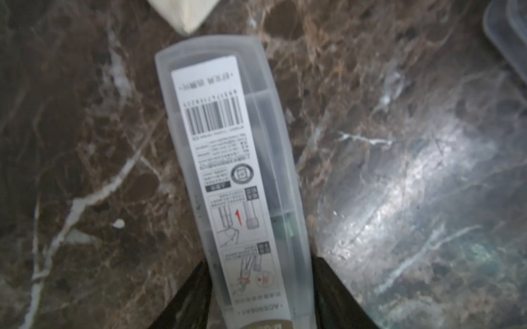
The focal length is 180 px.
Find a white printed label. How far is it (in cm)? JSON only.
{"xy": [207, 84], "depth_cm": 7.2}
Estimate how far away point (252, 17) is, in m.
0.080
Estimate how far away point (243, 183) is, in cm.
7.5
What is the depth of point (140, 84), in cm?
8.5
